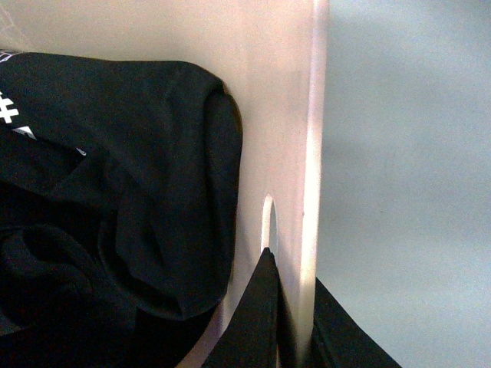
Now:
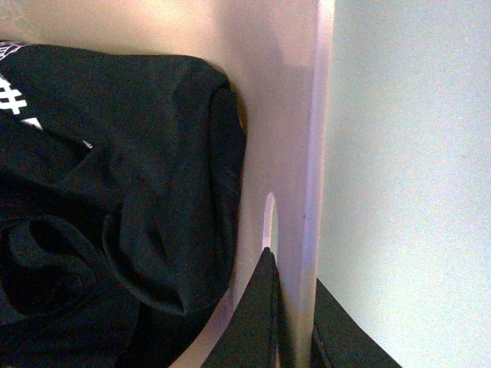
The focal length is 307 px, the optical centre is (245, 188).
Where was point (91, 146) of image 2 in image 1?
[85, 153]
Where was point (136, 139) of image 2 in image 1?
[129, 145]
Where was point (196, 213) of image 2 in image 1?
[192, 217]
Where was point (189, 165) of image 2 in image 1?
[183, 169]
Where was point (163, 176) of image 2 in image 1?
[157, 181]
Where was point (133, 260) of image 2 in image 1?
[129, 266]
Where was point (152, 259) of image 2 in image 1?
[149, 265]
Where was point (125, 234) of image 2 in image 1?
[121, 240]
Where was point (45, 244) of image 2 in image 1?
[39, 253]
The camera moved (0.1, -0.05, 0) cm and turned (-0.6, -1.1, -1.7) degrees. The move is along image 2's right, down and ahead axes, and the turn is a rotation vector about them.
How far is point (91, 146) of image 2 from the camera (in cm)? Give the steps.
Match in image 1: (85, 153)
Lens distortion: small
Without the rotation = (85, 153) rotated by (0.6, 1.1, 1.7) degrees = (93, 145)
Disparity in x = 93 − 91 = 2 px, too small to triangulate
Depth ≈ 25.5 cm
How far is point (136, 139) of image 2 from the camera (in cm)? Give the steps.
Match in image 1: (129, 145)
Lens distortion: small
Without the rotation = (129, 145) rotated by (0.6, 1.1, 1.7) degrees = (137, 139)
Disparity in x = 137 − 136 = 1 px, too small to triangulate
Depth ≈ 22.3 cm
